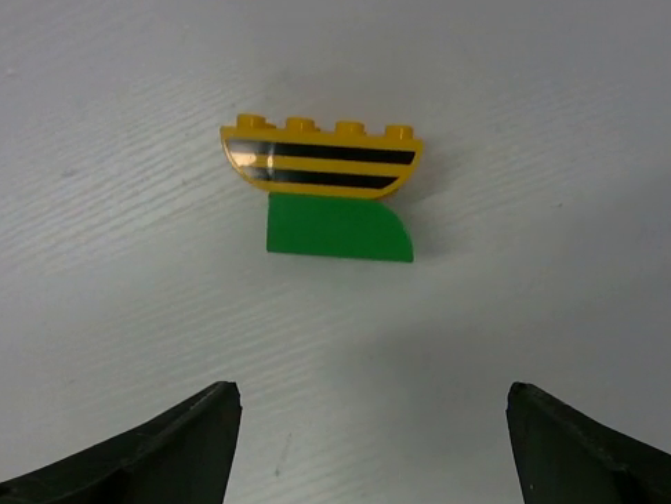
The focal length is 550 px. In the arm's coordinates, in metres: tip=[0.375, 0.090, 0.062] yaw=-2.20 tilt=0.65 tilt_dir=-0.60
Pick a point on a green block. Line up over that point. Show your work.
Green block: pixel (352, 228)
Going straight down, the gripper lands at: (377, 339)
Gap right in the picture ≈ -0.007 m
Gap up in the picture ≈ 0.044 m
Picture right, in the arm's axes = (cos(yaw), sin(yaw)) = (cos(-2.20), sin(-2.20)) = (-0.589, -0.808)
Picture up, in the arm's axes = (-sin(yaw), cos(yaw)) = (0.808, -0.589)
Move = gap right × picture right + gap up × picture up = -0.007 × (-0.589, -0.808) + 0.044 × (0.808, -0.589) = (0.040, -0.020) m
New position = tip + move = (0.375, 0.090) + (0.040, -0.020) = (0.415, 0.070) m
Distance to move = √(0.040² + (-0.020)²) = 0.045 m
Lined up to begin with (within 0.02 m)? 0.045 ≥ 0.02, so no
